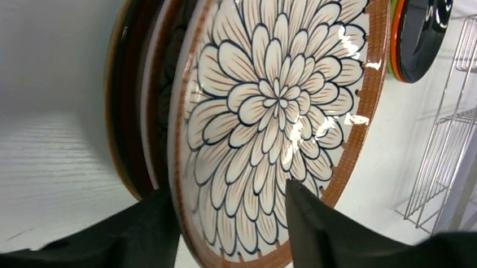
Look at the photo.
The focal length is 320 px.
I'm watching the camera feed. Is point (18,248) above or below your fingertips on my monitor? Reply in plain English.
In the camera image, point (18,248) is below the fingertips.
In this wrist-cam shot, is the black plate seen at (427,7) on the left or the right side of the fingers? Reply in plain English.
Easy: right.
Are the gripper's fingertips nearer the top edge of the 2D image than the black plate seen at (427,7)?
No.
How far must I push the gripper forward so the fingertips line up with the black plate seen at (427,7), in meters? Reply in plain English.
Roughly 0.295 m ahead of the tips.
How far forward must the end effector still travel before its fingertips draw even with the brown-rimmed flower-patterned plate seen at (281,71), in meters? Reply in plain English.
That'd be 0.072 m.
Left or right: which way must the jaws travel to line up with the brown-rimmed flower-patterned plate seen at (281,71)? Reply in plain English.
I'd say right.
